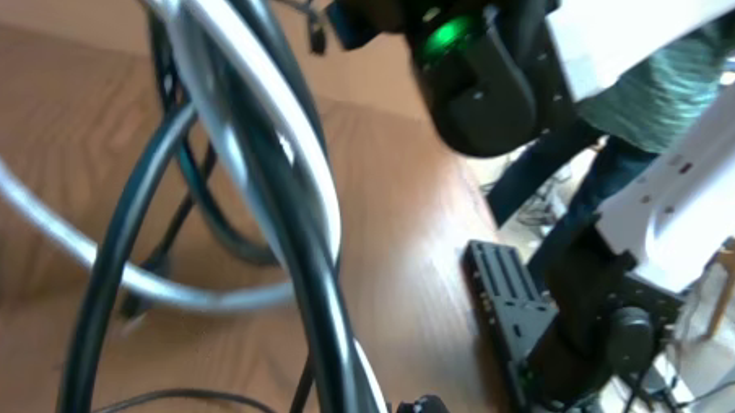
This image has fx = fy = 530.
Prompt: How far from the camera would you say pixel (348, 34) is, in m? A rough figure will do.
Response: approx. 0.24 meters

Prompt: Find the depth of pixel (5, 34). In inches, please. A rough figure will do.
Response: approx. 29 inches

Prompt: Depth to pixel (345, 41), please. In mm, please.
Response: approx. 249 millimeters

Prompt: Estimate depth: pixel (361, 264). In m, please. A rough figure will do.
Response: approx. 0.54 meters

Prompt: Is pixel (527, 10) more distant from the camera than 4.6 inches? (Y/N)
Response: Y

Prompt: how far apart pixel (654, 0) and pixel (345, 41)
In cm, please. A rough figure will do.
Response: approx. 13 centimeters

